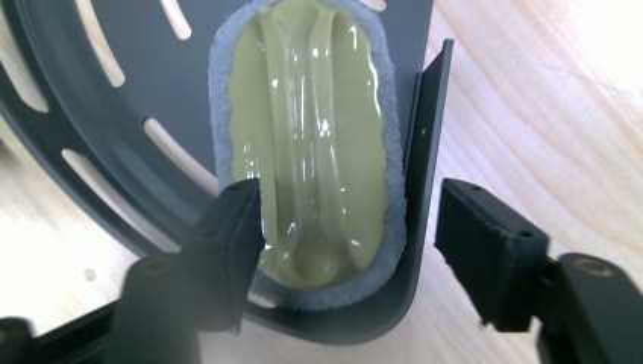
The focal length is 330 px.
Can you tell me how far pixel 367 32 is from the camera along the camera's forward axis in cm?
13.5

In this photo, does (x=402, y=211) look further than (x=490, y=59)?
No

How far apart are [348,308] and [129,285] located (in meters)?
0.097

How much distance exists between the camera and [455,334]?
0.542 ft

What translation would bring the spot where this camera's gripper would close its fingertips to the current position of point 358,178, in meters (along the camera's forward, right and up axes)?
(0.017, 0.006, 0.008)

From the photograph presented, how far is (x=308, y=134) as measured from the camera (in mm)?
124

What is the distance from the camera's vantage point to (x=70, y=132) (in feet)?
0.513

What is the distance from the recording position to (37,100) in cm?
16.0

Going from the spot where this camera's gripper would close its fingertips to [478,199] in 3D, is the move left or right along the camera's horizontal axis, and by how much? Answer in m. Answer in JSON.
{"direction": "right", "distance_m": 0.032}

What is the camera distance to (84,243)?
163mm

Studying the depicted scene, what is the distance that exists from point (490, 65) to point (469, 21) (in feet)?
0.082

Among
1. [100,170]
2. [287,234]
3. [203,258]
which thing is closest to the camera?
[203,258]

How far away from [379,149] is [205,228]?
79mm

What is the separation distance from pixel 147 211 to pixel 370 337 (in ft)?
0.390

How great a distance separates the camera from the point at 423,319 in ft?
0.542

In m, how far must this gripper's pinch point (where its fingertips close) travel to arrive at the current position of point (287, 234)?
0.029

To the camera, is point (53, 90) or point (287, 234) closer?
point (287, 234)

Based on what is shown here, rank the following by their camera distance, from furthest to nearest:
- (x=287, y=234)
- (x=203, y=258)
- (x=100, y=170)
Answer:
(x=100, y=170) → (x=287, y=234) → (x=203, y=258)

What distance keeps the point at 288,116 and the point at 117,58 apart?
0.342 feet

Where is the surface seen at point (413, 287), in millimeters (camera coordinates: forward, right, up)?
(122, 34, -39)

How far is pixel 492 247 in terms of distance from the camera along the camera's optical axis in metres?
0.074

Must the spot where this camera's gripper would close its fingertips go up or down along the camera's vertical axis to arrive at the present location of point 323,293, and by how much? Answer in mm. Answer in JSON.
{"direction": "down", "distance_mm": 40}

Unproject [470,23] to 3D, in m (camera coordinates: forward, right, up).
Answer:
(0.167, 0.076, 0.081)

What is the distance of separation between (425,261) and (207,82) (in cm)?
14.1

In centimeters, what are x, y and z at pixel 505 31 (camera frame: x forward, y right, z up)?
(16.7, 9.4, 7.7)

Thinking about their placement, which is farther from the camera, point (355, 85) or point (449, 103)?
point (449, 103)

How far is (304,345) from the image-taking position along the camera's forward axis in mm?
164
